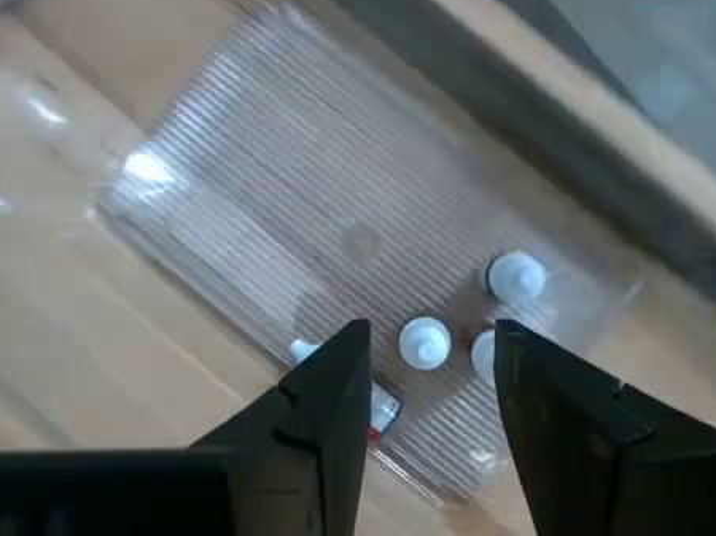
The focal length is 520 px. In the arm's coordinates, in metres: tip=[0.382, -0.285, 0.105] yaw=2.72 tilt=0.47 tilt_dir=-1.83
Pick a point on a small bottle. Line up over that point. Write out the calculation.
Small bottle: pixel (424, 339)
Spot straight below the gripper: (429, 323)
Offset right in the image ≈ -0.002 m
Offset up in the image ≈ -0.006 m
Image right, in the arm's axes = (cos(yaw), sin(yaw)) = (cos(2.72), sin(2.72)) = (-0.912, 0.409)
Image up, in the arm's axes = (-sin(yaw), cos(yaw)) = (-0.409, -0.912)
Move = offset right * image right + offset up * image up = -0.002 * (-0.912, 0.409) + (-0.006) * (-0.409, -0.912) = (0.004, 0.005) m
Goal = tip + move = (0.382, -0.285) + (0.004, 0.005) = (0.386, -0.280) m
Distance to move = sqrt(0.004^2 + 0.005^2) = 0.006 m
Already lined up (within 0.02 m)? 0.006 < 0.02, so yes
